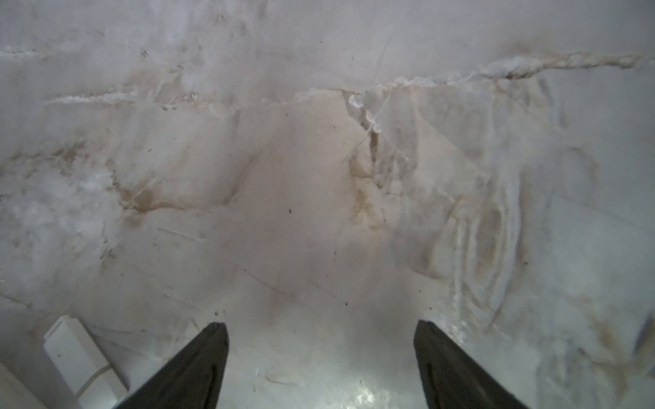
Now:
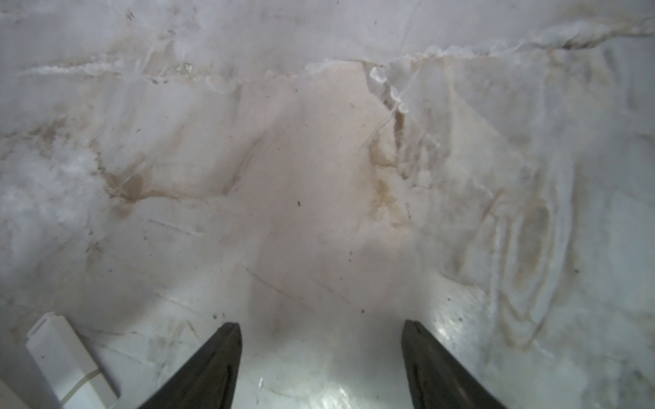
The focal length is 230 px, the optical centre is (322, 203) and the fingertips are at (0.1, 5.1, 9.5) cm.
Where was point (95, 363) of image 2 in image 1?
[106, 359]
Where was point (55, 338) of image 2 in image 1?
[70, 338]
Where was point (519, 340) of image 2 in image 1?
[481, 324]
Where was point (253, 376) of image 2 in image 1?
[250, 366]
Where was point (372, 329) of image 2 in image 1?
[354, 320]
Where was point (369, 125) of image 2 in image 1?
[348, 143]
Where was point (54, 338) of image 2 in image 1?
[69, 338]
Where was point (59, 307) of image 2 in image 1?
[74, 310]
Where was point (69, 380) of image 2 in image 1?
[83, 376]
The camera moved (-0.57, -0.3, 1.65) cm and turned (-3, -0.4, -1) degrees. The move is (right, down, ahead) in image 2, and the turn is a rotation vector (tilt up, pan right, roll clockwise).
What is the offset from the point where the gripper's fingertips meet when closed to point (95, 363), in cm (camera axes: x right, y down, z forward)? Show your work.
Same point in image 1: (106, 359)
Lens distortion: small
With the camera's turn undone = (106, 359) rotated by (3, 0.4, 1) degrees = (113, 338)
Shift in y = 338 - 363 = -25 px
Pixels from centre = 338 - 203 = 135 px
Depth = (focal length * move down - pixels from centre * move ahead) / shift = (230 * (-0.3) - 135 * 1.65) / (-25) = (-69 - 222.75) / (-25) = -291.75 / (-25) = 11.7 cm
Right of the camera: about -11.6 cm
Down from the camera: about 7.6 cm
Offset = (right, down, depth) - fingertips = (-11.6, 7.6, 11.7) - (0.1, 5.1, 9.5) = (-11.7, 2.5, 2.2) cm
Would closing now pinch that exact spot? no
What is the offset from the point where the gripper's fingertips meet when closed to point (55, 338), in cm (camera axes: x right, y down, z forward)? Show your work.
Same point in image 1: (70, 338)
Lens distortion: small
With the camera's turn undone = (70, 338) rotated by (3, 0.4, 1) degrees = (78, 317)
Shift in x = 78 - 55 = 23 px
Pixels from centre = 78 - 322 = -244 px
Depth = (focal length * move right - pixels from centre * move ahead) / shift = (230 * (-0.57) - (-244) * 1.65) / 23 = (-131.1 - (-402.6)) / 23 = 271.5 / 23 = 11.8 cm
Right of the camera: about -13.7 cm
Down from the camera: about 6.5 cm
Offset = (right, down, depth) - fingertips = (-13.7, 6.5, 11.8) - (0.1, 5.1, 9.5) = (-13.8, 1.4, 2.3) cm
Would closing now pinch that exact spot? no
